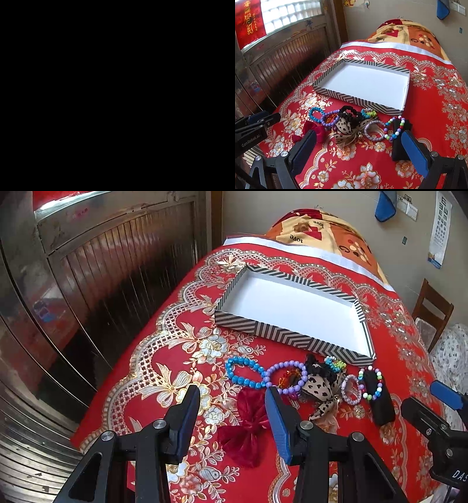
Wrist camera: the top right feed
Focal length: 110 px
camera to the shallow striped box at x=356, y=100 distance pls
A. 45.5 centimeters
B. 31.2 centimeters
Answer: B. 31.2 centimeters
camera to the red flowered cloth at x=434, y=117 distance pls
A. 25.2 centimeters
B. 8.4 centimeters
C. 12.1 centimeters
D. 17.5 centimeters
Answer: A. 25.2 centimeters
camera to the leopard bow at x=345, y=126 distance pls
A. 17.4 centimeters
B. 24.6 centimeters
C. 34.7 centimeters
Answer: B. 24.6 centimeters
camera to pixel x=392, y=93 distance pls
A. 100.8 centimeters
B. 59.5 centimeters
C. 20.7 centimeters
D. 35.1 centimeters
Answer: D. 35.1 centimeters
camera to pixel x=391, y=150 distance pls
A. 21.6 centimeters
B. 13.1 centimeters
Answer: A. 21.6 centimeters
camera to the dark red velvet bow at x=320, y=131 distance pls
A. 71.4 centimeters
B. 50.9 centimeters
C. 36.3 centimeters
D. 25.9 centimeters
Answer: D. 25.9 centimeters
